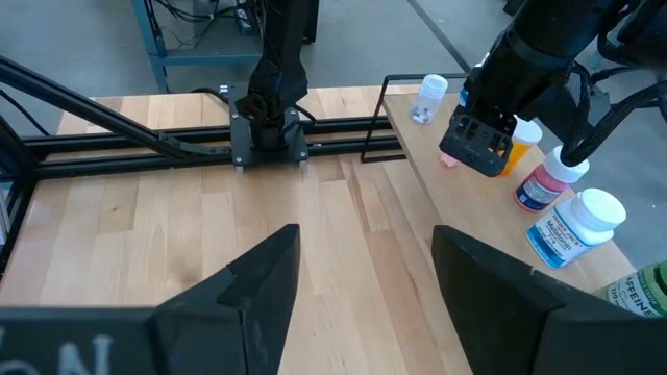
which direction should the robot hand go, and how much, to face the green-capped bottle at [638, 293] straight on
Give it in cm. right 24.7 centimetres, down 12.9 centimetres
Sideways, where's the white cap at [568, 175] compared to the fingertips (cm)? right 23.4 centimetres
The white cap at [568, 175] — how far ahead of the fingertips along the approach axis (cm)? 23.2 centimetres
